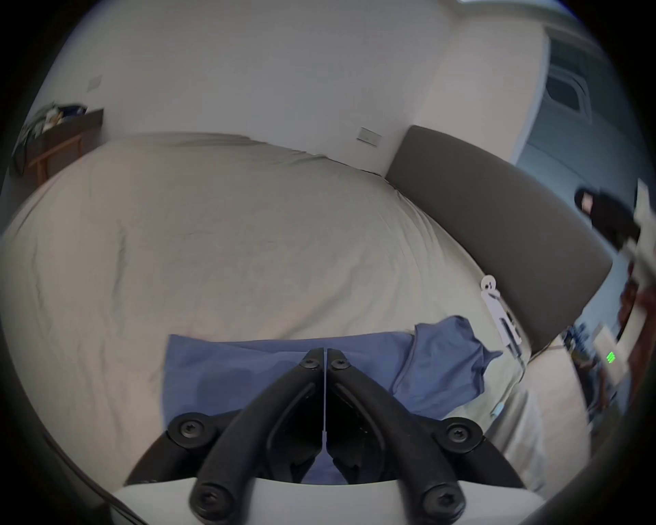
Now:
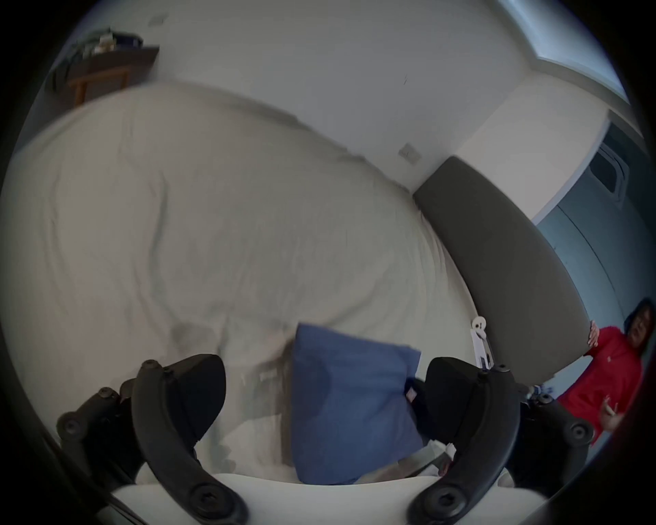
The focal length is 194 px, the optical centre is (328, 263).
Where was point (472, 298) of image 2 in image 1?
[474, 259]
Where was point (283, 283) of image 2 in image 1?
[241, 295]
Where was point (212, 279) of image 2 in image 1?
[168, 307]
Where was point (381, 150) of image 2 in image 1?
[340, 143]
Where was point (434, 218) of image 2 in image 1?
[411, 193]
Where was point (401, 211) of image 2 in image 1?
[374, 194]
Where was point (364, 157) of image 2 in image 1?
[326, 155]
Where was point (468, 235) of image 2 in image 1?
[449, 198]
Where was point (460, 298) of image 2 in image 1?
[459, 263]
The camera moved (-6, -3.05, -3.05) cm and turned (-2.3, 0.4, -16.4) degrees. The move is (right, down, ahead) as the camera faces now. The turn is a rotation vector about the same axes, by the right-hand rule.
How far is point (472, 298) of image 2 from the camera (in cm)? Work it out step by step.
Same point in image 1: (474, 259)
Lens distortion: too large to triangulate
Depth ≈ 79.1 cm
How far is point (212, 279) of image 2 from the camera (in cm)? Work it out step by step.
Same point in image 1: (168, 307)
Lens distortion: too large to triangulate
Depth ≈ 21.3 cm
